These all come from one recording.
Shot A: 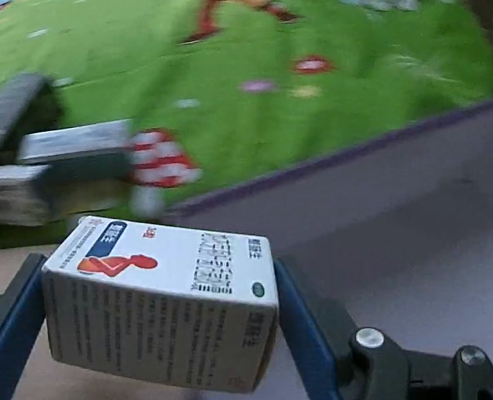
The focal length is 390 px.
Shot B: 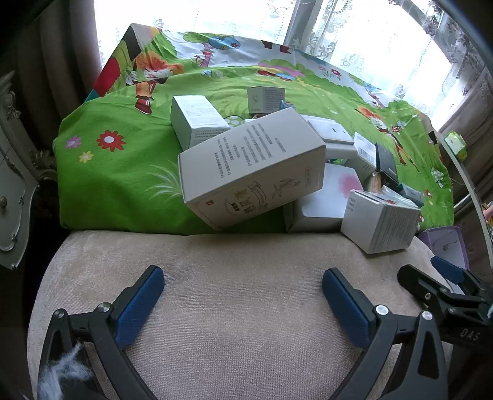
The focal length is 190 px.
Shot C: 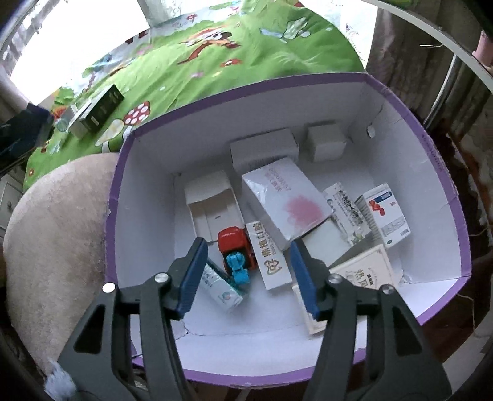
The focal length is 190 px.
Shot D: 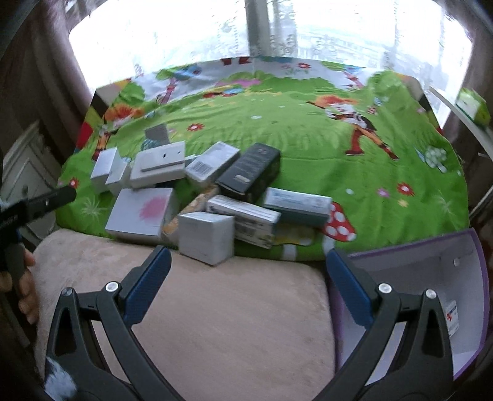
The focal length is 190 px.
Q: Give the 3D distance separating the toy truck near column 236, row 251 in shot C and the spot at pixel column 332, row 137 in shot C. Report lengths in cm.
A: 18.1 cm.
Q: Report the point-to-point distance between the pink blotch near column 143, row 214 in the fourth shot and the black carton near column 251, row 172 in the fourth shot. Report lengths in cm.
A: 13.5 cm.
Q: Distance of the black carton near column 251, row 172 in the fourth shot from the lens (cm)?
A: 21.3 cm.
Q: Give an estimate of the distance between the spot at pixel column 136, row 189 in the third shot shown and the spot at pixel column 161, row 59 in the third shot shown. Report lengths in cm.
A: 32.3 cm.
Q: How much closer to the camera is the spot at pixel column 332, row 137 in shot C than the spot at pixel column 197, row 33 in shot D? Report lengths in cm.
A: 25.8 cm.
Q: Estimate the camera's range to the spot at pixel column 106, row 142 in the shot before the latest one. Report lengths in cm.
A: 20.6 cm.
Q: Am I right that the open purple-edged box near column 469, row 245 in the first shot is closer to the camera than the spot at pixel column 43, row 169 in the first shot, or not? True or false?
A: False.
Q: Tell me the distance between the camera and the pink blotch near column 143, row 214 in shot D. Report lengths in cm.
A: 19.4 cm.
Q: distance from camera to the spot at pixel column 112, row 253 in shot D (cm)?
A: 15.5 cm.
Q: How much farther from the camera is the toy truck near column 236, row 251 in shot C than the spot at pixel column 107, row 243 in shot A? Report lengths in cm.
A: 8.3 cm.
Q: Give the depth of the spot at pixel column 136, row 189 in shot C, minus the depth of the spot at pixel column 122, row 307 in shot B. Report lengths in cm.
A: 12.8 cm.
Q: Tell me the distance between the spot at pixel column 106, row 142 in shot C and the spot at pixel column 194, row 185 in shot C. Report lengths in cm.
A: 14.9 cm.
